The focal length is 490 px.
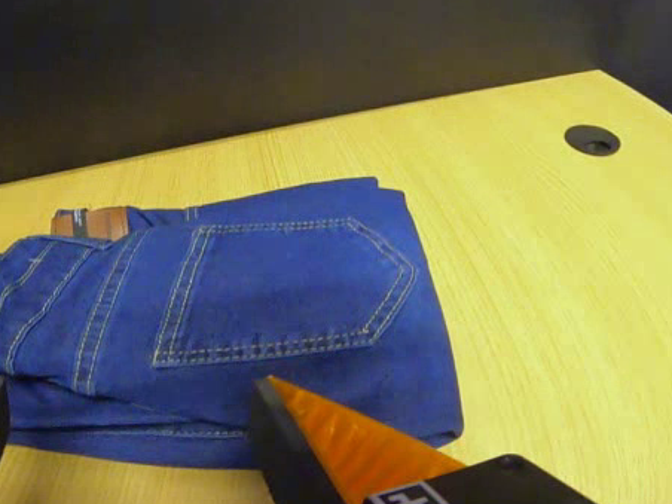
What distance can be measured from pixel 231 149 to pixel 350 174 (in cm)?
12.4

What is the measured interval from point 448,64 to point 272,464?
446 mm

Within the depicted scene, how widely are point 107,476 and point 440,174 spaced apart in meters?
0.329

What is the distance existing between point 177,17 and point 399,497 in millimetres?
391

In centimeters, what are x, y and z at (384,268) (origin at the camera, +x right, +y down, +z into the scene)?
(2.9, 1.1, 28.1)

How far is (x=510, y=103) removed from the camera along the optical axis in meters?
0.464

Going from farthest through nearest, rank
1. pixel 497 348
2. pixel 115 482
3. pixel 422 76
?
pixel 422 76
pixel 497 348
pixel 115 482

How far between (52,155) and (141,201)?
0.423 ft

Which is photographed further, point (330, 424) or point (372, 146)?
point (372, 146)

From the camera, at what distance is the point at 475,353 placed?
260mm

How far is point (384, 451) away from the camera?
0.121 meters

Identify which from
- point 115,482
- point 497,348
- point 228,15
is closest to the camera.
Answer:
point 115,482

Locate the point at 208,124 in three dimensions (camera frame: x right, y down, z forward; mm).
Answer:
(-118, -139, 430)

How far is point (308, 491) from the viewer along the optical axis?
106 mm

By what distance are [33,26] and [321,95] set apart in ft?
0.906

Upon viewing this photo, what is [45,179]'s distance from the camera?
0.410 m

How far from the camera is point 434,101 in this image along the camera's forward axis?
1.569ft

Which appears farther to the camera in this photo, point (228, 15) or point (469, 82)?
point (469, 82)

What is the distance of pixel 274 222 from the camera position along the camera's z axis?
314 mm

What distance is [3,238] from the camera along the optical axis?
339 millimetres

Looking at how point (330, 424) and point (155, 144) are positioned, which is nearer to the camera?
point (330, 424)

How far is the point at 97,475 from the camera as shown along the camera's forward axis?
195 millimetres

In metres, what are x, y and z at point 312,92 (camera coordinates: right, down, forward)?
(-0.014, -0.168, 0.436)
